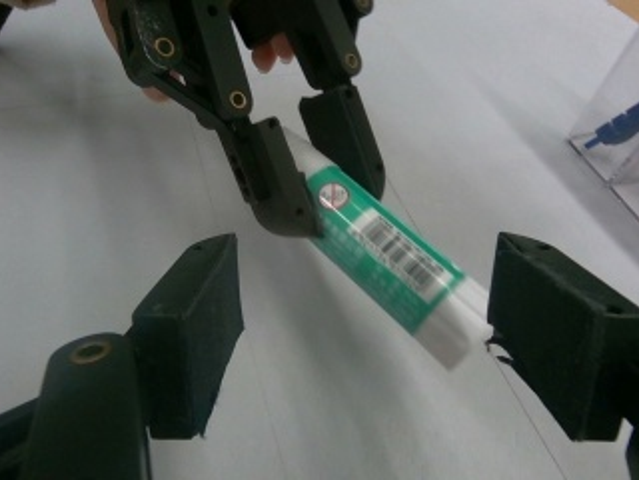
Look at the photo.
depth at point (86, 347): 6.7 cm.
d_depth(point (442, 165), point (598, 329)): 17.5 cm.
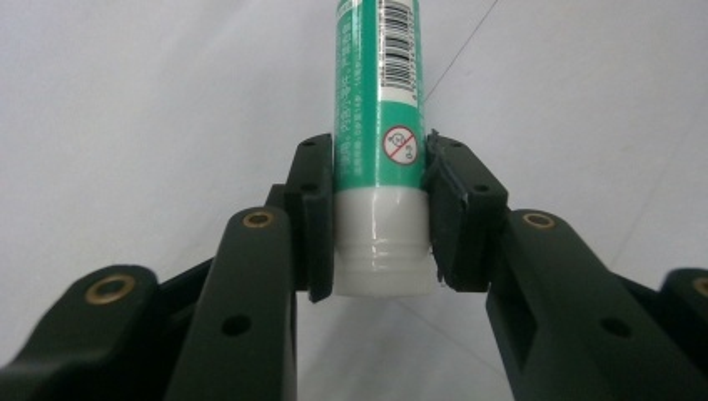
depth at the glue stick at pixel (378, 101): 8.5 cm.
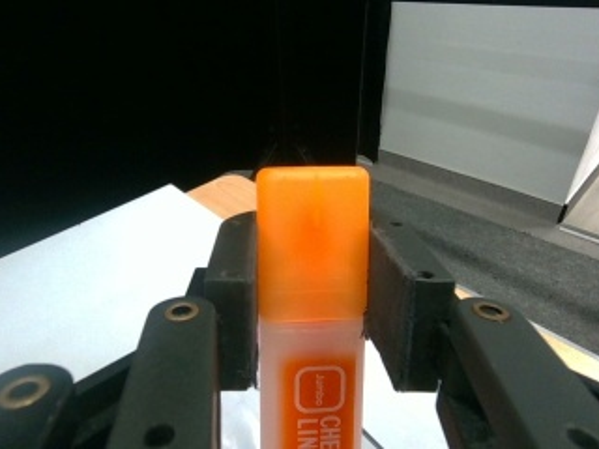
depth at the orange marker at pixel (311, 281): 9.3 cm.
